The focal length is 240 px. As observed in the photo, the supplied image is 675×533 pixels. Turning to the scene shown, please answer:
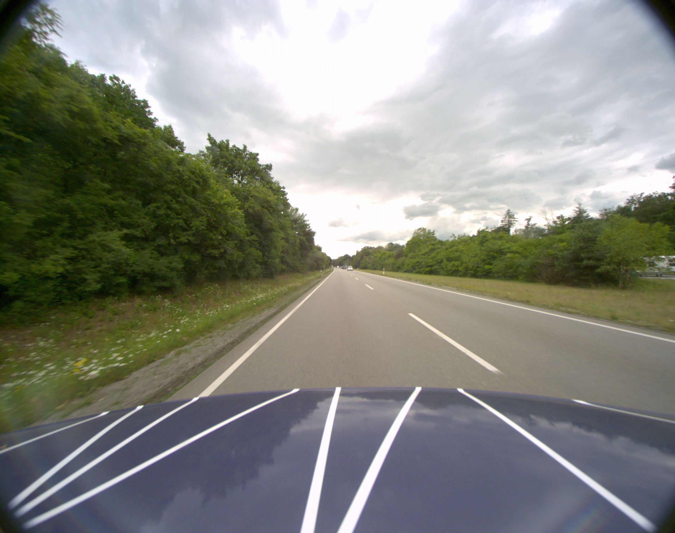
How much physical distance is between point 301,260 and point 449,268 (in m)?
24.3

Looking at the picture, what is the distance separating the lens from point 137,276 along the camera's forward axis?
768 cm

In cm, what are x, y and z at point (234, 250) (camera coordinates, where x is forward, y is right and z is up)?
(1395, -615, 109)

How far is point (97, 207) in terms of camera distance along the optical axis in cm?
620

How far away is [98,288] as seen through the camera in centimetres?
691

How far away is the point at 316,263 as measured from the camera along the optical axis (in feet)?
197

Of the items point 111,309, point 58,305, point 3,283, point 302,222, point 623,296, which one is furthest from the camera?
point 302,222

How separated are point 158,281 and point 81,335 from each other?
3.22 meters

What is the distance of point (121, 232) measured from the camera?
7.78 meters

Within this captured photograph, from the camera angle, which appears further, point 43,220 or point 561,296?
point 561,296

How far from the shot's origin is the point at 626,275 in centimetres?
1616

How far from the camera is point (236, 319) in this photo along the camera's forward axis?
7860 mm

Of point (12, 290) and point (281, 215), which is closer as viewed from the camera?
point (12, 290)

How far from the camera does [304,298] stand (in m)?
12.7

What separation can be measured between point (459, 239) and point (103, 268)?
146 ft

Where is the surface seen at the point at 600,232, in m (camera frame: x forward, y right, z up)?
(17.25, 19.07, 2.65)

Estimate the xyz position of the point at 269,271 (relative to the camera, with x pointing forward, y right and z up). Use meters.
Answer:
(23.85, -6.97, -0.18)

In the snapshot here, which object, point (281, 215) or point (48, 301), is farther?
point (281, 215)

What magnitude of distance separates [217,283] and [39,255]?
8.59 metres

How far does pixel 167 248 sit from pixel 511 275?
2945 cm

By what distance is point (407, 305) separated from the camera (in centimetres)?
951

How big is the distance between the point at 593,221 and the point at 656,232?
10.1 feet

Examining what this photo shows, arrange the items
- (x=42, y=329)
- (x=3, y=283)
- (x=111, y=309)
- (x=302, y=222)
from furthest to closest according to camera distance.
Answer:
(x=302, y=222) > (x=111, y=309) > (x=42, y=329) > (x=3, y=283)
